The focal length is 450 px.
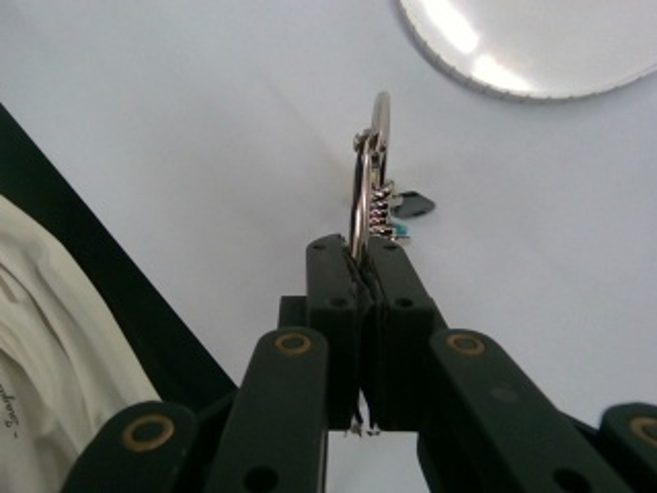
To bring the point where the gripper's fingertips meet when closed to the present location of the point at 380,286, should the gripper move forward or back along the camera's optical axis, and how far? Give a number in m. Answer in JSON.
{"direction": "back", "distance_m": 0.023}

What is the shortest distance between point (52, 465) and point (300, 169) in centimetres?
35.9

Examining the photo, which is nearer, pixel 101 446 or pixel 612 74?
pixel 101 446

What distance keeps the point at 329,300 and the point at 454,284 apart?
0.629 ft

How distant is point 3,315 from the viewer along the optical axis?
0.362 meters

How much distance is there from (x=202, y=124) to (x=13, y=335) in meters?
0.257

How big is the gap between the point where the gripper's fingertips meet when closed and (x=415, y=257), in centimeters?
15.8

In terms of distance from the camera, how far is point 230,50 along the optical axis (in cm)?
26.5

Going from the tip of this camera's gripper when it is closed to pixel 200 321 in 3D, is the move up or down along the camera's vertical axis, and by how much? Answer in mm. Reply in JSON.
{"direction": "down", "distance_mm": 42}

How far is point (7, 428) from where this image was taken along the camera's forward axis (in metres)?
0.358

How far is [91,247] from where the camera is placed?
380mm

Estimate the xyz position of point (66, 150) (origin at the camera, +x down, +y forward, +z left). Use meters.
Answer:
(-0.066, 0.299, 0.181)

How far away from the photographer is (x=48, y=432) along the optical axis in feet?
1.263

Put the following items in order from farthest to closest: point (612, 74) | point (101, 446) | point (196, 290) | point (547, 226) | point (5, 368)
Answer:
point (5, 368)
point (196, 290)
point (547, 226)
point (612, 74)
point (101, 446)

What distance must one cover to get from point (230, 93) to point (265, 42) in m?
0.036

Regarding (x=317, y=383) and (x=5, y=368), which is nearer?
(x=317, y=383)

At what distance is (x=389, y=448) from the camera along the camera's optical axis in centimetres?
28.6

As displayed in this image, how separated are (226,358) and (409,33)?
229 millimetres

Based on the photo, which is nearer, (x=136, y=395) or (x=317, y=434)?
(x=317, y=434)

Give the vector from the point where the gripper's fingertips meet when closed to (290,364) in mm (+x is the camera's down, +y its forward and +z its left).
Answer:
(10, -44, 11)

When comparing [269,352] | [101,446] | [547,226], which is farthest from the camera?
[547,226]

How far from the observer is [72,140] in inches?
11.70

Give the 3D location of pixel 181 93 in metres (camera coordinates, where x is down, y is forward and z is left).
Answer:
(-0.096, 0.275, 0.092)

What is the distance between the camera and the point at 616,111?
23.1 centimetres

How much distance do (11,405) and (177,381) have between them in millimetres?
137

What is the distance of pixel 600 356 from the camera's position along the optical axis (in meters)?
0.253

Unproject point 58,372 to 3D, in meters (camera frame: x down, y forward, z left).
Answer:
(0.108, 0.370, 0.231)
